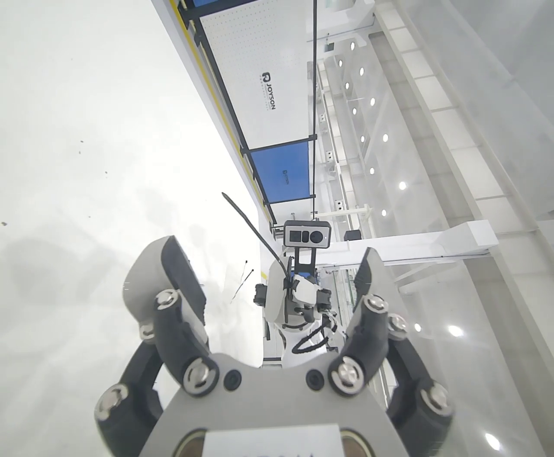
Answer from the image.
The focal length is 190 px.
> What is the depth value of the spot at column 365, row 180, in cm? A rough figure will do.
483 cm
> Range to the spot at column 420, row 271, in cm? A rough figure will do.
365 cm
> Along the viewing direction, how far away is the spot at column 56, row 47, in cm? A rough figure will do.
15 cm
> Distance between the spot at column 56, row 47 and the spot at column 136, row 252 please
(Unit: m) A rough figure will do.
0.18 m
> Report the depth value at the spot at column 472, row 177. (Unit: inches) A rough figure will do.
107 in
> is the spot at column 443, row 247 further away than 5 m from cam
no
